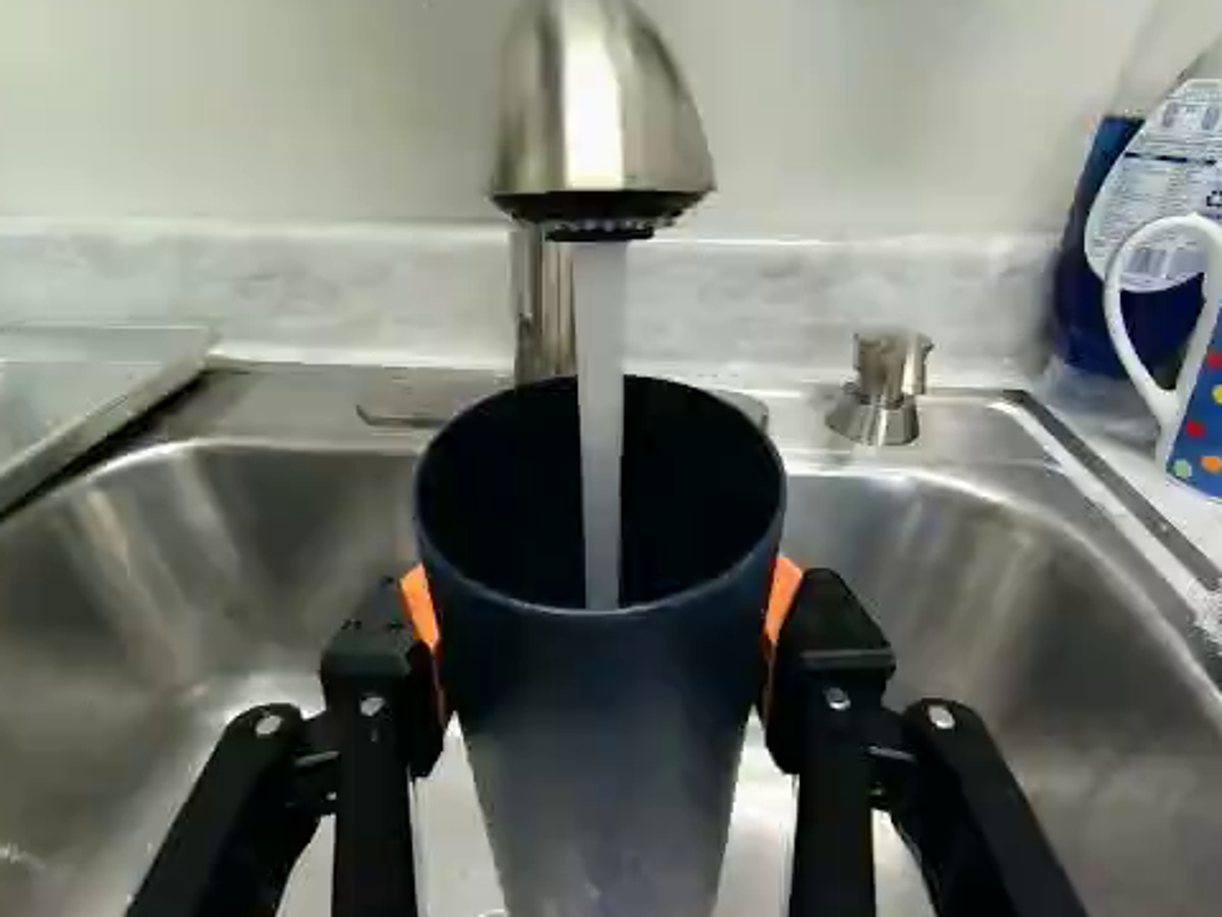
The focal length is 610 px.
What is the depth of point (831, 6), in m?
0.351
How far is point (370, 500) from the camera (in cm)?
37.4
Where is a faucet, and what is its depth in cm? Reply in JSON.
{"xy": [871, 413], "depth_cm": 35.6}
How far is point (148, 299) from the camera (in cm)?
46.2
